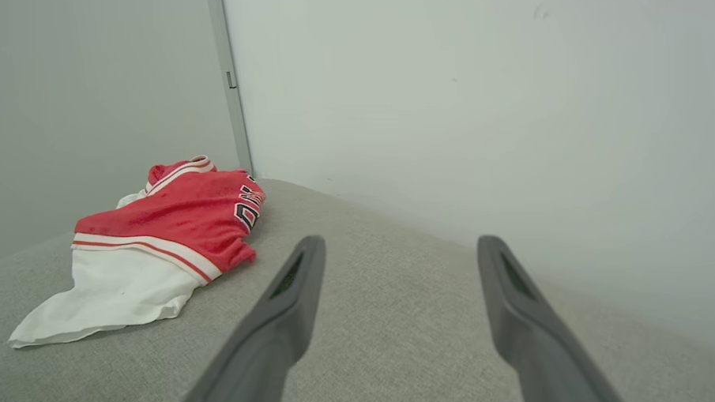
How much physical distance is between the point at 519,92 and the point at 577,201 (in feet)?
0.534

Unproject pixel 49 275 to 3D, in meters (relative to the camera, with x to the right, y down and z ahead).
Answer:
(-0.308, 0.075, 0.402)

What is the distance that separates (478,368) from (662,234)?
1.068 feet

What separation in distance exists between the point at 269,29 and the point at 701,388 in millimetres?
840

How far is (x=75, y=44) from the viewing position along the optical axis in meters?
0.696

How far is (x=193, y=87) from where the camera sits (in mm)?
861

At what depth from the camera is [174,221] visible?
0.402 metres

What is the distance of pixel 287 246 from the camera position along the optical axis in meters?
0.438

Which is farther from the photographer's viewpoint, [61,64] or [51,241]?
[61,64]

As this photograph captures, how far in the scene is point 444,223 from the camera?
642 mm

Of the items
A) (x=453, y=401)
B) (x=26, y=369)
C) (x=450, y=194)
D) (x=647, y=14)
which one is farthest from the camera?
(x=450, y=194)

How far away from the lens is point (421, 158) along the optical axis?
63.5cm

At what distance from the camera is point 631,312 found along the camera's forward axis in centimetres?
47.0

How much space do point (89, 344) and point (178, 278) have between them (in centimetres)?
8.0

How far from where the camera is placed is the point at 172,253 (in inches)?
14.48

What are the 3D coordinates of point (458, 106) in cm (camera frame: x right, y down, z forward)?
(14.8, -13.9, 56.0)

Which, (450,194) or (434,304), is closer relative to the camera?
(434,304)

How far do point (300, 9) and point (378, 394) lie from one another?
672 mm

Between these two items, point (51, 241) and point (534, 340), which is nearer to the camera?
point (534, 340)

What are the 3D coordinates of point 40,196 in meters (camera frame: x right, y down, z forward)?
(-0.554, -0.008, 0.713)

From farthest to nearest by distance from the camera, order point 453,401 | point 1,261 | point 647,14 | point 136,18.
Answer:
point 136,18
point 1,261
point 647,14
point 453,401

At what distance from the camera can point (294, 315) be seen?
0.083 meters

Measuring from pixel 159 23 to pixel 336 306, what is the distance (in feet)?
2.341
